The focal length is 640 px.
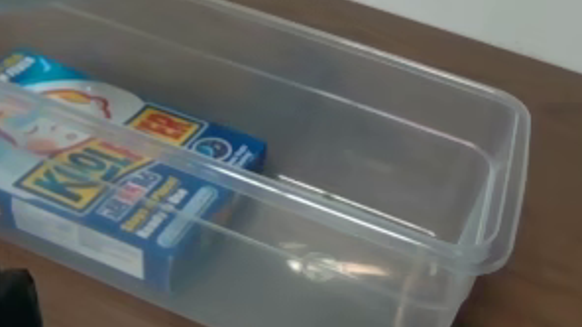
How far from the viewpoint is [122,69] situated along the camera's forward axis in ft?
1.291

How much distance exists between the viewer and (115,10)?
375 millimetres

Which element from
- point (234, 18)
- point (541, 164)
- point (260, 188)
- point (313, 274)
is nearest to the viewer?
point (260, 188)

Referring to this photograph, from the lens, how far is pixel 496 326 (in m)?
0.325

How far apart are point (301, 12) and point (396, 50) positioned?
98 mm

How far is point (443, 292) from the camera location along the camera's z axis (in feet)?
0.769

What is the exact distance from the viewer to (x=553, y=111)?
507 millimetres

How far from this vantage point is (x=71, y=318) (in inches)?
11.83

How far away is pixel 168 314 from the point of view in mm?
308

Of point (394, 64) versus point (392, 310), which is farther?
point (394, 64)

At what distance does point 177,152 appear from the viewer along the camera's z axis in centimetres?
24.2

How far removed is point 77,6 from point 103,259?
0.165 meters

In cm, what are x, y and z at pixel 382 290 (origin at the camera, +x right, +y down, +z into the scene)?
(3.5, 4.8, 24.6)

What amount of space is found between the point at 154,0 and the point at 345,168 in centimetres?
14.4

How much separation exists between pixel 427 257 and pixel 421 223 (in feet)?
0.483

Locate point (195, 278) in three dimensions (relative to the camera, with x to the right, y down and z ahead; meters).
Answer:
(-0.040, 0.049, 0.287)

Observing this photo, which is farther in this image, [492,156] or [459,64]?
[459,64]

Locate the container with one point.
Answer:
(486, 166)
